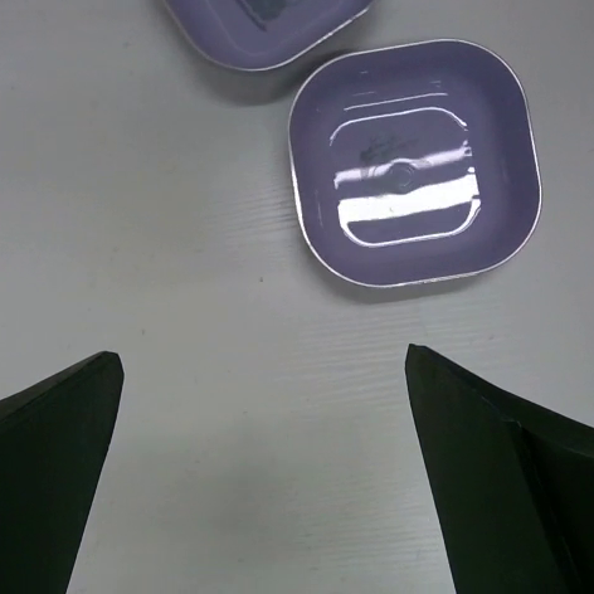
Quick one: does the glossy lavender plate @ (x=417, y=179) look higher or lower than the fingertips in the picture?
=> Higher.
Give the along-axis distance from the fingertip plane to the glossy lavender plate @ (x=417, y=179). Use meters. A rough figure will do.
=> 0.18 m.
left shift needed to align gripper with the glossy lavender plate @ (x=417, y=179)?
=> No.
